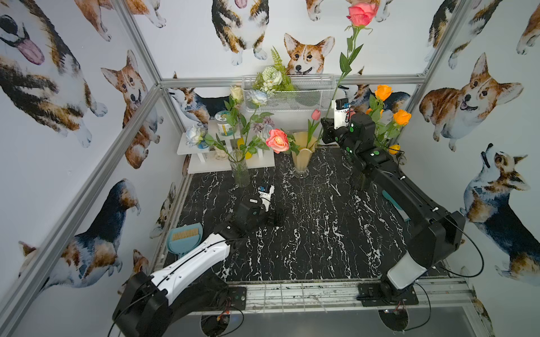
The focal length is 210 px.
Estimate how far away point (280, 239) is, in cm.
89.7
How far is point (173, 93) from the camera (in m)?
0.996
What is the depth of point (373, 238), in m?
0.891
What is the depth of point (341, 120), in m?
0.668
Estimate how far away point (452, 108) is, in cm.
83.7
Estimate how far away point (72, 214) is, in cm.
51.7
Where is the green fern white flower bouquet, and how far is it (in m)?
(274, 78), 0.789 m
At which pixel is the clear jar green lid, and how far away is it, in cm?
(224, 127), 93.3 cm
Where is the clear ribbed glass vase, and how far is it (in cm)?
(242, 177), 101.1 cm
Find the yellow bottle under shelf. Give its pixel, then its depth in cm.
(248, 156), 115.4 cm
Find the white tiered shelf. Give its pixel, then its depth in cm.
(222, 146), 89.0 cm
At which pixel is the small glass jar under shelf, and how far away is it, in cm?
(218, 154), 117.4 cm
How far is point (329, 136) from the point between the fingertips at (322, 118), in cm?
10.4
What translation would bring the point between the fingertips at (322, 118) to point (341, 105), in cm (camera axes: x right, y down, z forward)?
3.3, -1.0, -13.2
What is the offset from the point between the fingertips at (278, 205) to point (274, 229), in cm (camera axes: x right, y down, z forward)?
-2.2, 12.6, 10.9
